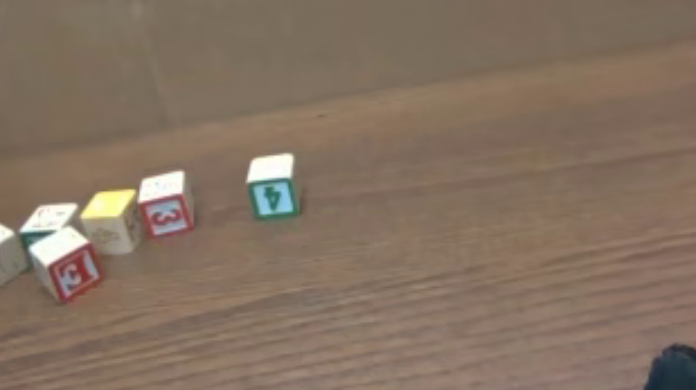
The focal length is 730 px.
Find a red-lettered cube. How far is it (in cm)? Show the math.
Location: (163, 195)
Edges: (160, 177), (171, 232)
Size in the image = sqrt((171 - 160)**2 + (232 - 177)**2) = 56 px
Real size ~ 3.7 cm
Distance = focal length * real size / size in the image = 730 * 3.7 / 56 = 48.2 cm
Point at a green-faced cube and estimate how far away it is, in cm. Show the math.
Location: (273, 197)
Edges: (268, 155), (276, 218)
Size in the image = sqrt((276 - 268)**2 + (218 - 155)**2) = 64 px
Real size ~ 4.1 cm
Distance = focal length * real size / size in the image = 730 * 4.1 / 64 = 46.8 cm
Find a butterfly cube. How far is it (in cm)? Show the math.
Location: (64, 253)
Edges: (52, 234), (80, 291)
Size in the image = sqrt((80 - 52)**2 + (291 - 234)**2) = 64 px
Real size ~ 3.9 cm
Distance = focal length * real size / size in the image = 730 * 3.9 / 64 = 44.5 cm
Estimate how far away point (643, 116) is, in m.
0.507
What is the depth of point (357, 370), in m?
0.347
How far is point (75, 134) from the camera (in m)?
0.663
